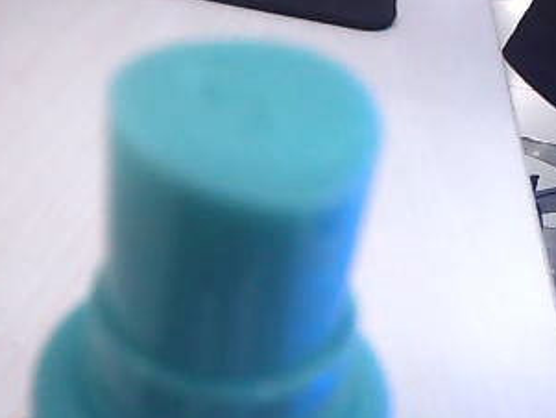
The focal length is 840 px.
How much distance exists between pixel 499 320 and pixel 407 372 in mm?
34

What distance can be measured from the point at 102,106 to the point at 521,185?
13.4 cm

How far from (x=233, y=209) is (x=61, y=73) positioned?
0.242m

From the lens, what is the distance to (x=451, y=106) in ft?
0.996

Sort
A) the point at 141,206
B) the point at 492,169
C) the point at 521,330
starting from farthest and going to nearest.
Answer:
the point at 492,169
the point at 521,330
the point at 141,206

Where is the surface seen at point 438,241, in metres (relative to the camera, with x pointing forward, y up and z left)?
(0.236, -0.009, -0.045)

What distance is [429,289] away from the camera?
218mm

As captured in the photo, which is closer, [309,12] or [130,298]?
[130,298]

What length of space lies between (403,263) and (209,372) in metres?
0.168

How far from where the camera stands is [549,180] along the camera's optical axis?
1418 mm

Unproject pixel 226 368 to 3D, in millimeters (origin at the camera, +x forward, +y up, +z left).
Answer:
(62, -12, 4)

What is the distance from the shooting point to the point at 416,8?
37.1cm

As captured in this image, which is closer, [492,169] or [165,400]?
[165,400]

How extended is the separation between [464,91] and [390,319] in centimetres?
13.4

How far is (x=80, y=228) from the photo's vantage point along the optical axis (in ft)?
0.715

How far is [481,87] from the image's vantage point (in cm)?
31.8

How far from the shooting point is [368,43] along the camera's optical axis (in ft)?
1.103

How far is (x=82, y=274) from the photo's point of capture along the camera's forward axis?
204 millimetres

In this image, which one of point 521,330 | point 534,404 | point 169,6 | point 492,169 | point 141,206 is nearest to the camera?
point 141,206

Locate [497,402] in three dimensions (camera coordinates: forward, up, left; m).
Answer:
(0.188, -0.044, -0.050)

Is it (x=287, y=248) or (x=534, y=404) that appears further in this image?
(x=534, y=404)

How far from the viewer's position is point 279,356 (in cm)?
6.3

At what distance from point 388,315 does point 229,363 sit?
0.491 feet
